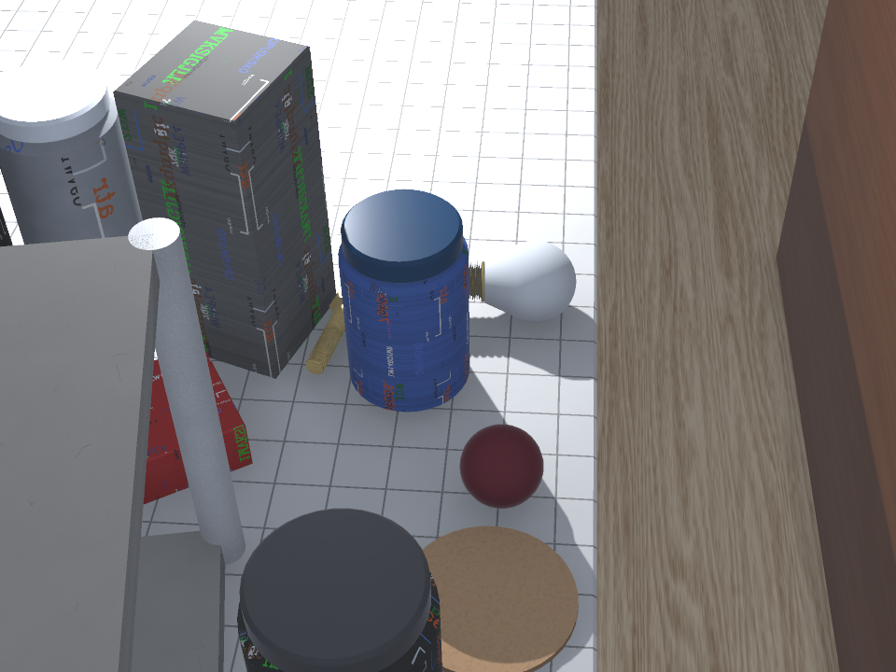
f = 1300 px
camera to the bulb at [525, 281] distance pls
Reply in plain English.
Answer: From the lens, the bulb at [525, 281] is about 77.2 cm away.
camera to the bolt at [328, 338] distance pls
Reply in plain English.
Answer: From the lens, the bolt at [328, 338] is about 77.9 cm away.
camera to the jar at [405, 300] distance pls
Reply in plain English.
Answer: From the lens, the jar at [405, 300] is about 68.6 cm away.
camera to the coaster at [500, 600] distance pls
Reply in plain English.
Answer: From the lens, the coaster at [500, 600] is about 65.3 cm away.
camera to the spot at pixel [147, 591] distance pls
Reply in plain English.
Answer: From the lens, the spot at pixel [147, 591] is about 64.6 cm away.
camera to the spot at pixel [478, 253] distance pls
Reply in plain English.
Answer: From the lens, the spot at pixel [478, 253] is about 85.5 cm away.
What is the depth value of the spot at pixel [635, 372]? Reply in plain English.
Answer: Relative to the camera, the spot at pixel [635, 372] sits at a depth of 171.6 cm.
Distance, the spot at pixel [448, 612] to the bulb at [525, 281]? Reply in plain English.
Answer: As the crow flies, the spot at pixel [448, 612] to the bulb at [525, 281] is 21.5 cm.
